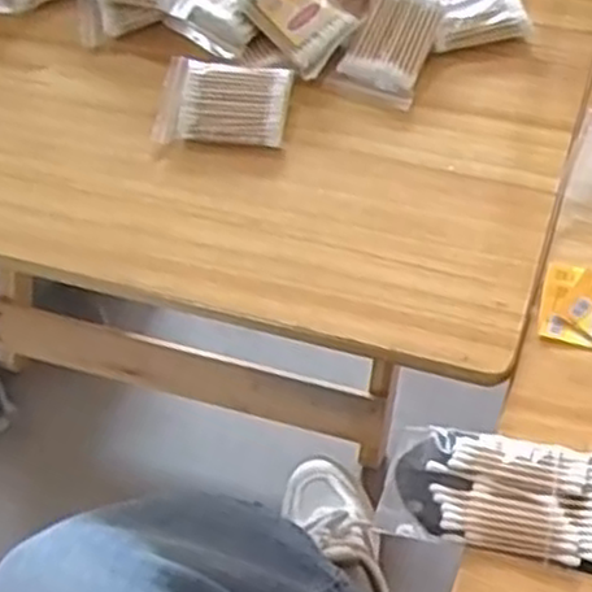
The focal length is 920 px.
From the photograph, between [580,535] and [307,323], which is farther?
[307,323]

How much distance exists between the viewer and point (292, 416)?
105.1cm

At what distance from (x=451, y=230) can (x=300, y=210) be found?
100 millimetres

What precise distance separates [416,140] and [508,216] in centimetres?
9.1

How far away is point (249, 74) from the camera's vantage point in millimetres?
649

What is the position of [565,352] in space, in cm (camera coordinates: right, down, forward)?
(15.8, 3.3, 53.1)

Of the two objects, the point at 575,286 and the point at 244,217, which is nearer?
the point at 575,286

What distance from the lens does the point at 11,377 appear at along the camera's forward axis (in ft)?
3.866

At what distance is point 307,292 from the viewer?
1.893 ft

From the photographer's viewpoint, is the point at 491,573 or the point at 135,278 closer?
the point at 491,573

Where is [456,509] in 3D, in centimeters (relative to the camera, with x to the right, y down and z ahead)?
(8.6, 11.4, 48.9)

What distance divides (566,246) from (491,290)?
0.057m

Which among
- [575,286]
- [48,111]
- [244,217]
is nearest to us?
[575,286]

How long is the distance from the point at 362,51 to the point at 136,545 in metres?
0.365

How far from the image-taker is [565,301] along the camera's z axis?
0.546 m

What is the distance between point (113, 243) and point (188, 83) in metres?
0.127

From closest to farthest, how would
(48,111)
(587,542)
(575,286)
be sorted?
1. (587,542)
2. (575,286)
3. (48,111)

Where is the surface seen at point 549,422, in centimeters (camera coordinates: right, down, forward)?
(14.3, 7.2, 51.1)

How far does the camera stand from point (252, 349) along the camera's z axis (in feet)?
3.863

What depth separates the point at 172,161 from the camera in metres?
0.647

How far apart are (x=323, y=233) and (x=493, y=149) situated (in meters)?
0.132

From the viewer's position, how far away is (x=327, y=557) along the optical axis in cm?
85.7

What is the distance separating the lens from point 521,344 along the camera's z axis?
0.537m
